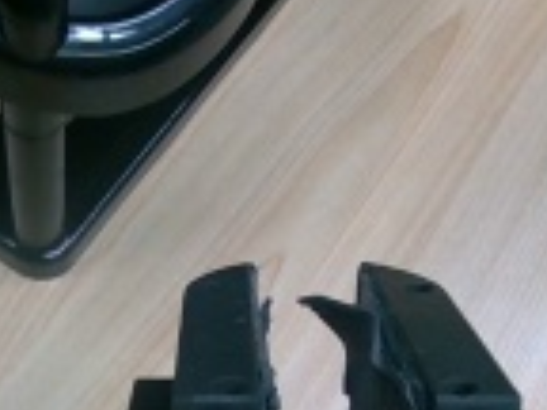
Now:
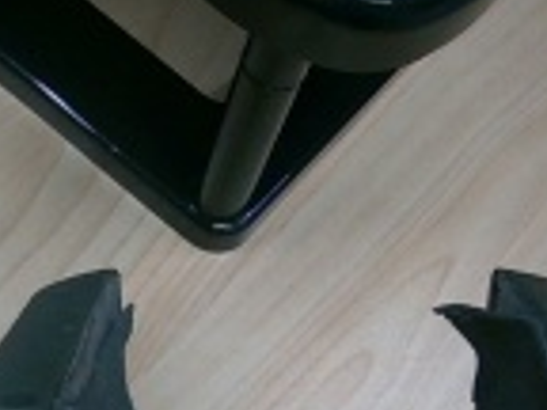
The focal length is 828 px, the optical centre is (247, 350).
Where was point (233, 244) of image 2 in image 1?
[62, 269]
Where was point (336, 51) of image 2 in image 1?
[82, 99]
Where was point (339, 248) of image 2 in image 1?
[170, 259]
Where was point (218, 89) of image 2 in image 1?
hidden
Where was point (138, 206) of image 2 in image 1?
out of view
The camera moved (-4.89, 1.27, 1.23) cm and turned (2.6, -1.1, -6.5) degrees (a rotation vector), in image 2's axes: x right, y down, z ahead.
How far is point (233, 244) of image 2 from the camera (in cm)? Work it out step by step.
In image 1: (62, 269)
Lens distortion: small
Corrected for the turn = (62, 269) rotated by (-2.6, 1.1, 6.5) degrees = (87, 288)
Disparity in x = 87 - 233 = -146 px
Pixels from centre = 87 - 247 = -160 px
Depth = (focal length · move right - pixels from centre · move ahead) / disparity = (828 · (-4.89) - (-160) · 1.23) / (-146) = (-4048.92 - (-196.8)) / (-146) = -3852.12 / (-146) = 26.4 cm
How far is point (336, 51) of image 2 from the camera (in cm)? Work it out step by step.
In image 1: (82, 99)
Lens distortion: small
Corrected for the turn = (82, 99) rotated by (-2.6, 1.1, 6.5) degrees = (127, 124)
Disparity in x = 127 - 336 = -209 px
Pixels from centre = 127 - 247 = -120 px
Depth = (focal length · move right - pixels from centre · move ahead) / disparity = (828 · (-4.89) - (-120) · 1.23) / (-209) = (-4048.92 - (-147.6)) / (-209) = -3901.32 / (-209) = 18.7 cm
